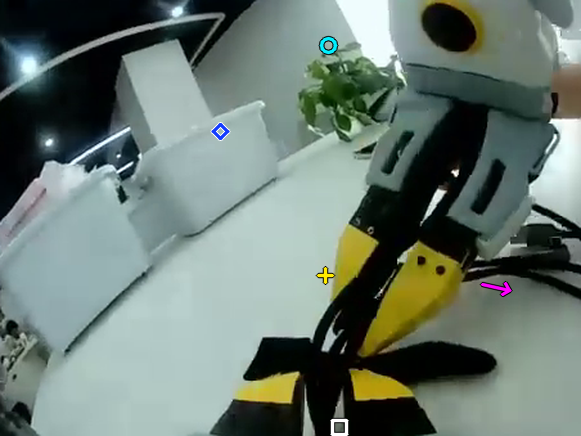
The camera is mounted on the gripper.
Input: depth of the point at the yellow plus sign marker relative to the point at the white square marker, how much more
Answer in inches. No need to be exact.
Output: 5
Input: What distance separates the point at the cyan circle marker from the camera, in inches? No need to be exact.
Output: 94
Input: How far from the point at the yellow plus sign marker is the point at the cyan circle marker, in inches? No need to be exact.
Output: 112
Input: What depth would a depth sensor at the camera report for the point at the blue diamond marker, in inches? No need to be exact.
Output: 27
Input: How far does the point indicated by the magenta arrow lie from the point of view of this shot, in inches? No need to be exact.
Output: 4
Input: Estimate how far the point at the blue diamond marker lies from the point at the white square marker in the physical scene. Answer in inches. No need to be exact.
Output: 28
